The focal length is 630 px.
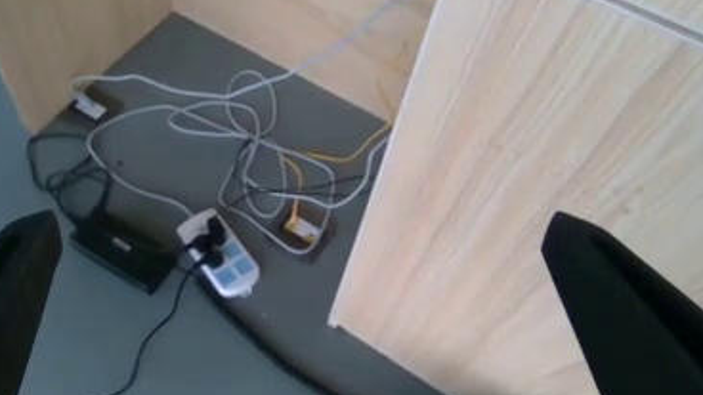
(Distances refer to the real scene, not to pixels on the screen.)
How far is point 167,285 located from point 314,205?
299mm

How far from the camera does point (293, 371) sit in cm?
101.2

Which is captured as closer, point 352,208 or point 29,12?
point 29,12

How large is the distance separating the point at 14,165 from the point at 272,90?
507mm

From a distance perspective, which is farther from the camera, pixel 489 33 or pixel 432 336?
pixel 432 336

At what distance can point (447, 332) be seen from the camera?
0.874 metres

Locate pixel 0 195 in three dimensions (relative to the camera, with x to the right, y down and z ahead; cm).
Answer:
(-62.7, -0.6, 106.3)

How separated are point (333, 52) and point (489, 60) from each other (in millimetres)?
692

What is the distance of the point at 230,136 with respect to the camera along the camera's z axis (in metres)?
1.194

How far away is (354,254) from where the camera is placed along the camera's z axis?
0.844 m

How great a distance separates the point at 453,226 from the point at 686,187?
22.8 centimetres

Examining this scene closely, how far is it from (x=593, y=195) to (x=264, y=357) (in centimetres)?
61.2

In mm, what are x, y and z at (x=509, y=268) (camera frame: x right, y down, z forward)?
(167, 78, 717)

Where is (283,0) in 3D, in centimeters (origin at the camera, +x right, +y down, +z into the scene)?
(-12.8, -35.3, 117.3)

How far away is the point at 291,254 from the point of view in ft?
3.641

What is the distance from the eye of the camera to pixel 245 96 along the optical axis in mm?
1245

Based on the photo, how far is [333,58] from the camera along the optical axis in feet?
3.974

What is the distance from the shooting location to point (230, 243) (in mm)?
1075

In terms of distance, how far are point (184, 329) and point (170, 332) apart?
0.023m

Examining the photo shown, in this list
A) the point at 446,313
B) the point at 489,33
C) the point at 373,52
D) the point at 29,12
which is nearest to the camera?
the point at 489,33

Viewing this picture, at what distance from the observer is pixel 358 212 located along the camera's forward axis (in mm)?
1173

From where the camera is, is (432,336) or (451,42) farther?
(432,336)

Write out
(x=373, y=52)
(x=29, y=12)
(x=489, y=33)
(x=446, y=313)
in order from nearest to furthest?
(x=489, y=33), (x=446, y=313), (x=29, y=12), (x=373, y=52)
